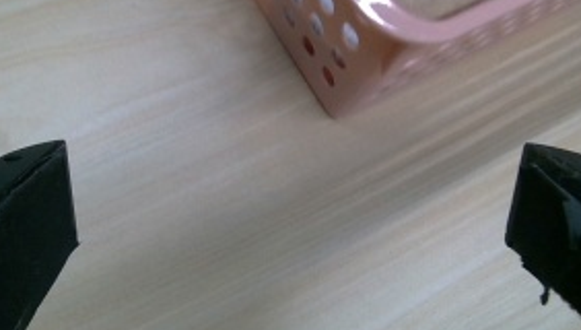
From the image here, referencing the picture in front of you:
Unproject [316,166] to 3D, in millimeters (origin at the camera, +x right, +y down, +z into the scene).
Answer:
(10, 0, 192)

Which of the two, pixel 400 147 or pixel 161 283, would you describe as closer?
pixel 161 283

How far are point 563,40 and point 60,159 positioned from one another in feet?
0.812

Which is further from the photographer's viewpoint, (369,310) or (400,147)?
(400,147)

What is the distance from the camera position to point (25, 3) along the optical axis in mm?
185

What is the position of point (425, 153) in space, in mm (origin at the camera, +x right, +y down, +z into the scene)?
(59, -5, 203)

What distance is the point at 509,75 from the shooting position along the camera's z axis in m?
0.224

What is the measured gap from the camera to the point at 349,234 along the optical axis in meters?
0.187

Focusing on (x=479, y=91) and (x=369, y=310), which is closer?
(x=369, y=310)

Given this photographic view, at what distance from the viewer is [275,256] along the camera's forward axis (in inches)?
7.03

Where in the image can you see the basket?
[349,15]

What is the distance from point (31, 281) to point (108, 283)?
9.7 cm

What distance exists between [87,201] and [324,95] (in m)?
0.105

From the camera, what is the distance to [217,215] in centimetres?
17.8

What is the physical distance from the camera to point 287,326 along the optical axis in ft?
0.567

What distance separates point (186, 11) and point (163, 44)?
2.0cm

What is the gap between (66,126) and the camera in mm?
175

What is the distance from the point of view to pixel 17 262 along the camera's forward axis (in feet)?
0.225
